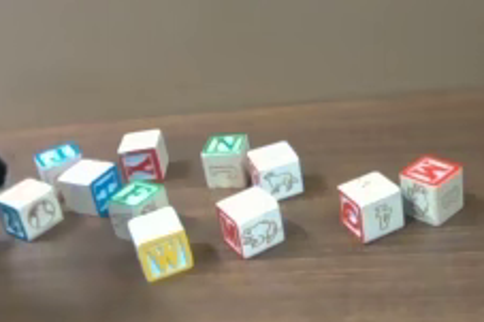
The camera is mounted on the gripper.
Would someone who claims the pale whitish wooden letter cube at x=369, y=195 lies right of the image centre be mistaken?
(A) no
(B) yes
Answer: A
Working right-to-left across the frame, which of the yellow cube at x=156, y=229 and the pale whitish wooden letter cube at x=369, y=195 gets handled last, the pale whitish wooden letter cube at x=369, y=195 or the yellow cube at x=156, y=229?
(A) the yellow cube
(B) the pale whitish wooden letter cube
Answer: A
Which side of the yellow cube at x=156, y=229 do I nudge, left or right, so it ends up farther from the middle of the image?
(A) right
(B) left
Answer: A
